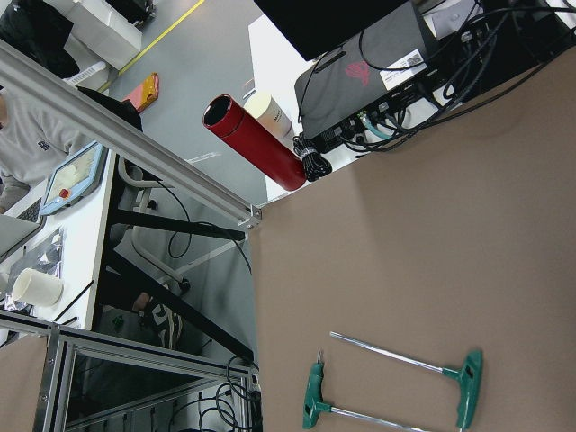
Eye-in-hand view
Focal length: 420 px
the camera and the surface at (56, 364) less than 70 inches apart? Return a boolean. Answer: True
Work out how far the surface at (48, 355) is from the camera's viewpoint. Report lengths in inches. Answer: ~35.0 inches
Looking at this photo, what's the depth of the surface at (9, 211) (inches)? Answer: ~65.2 inches
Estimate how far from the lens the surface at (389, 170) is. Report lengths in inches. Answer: ~24.2 inches
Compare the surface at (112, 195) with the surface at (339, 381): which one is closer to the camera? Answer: The surface at (339, 381)
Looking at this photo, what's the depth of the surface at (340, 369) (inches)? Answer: ~21.4 inches
